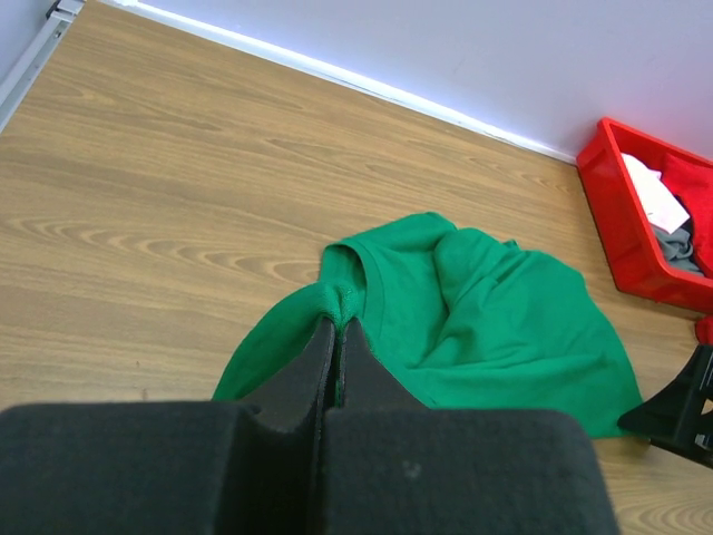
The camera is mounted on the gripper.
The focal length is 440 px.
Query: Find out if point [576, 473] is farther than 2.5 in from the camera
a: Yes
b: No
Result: b
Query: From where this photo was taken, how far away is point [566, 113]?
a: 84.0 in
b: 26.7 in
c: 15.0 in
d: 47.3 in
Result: b
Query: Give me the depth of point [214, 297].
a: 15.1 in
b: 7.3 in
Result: a
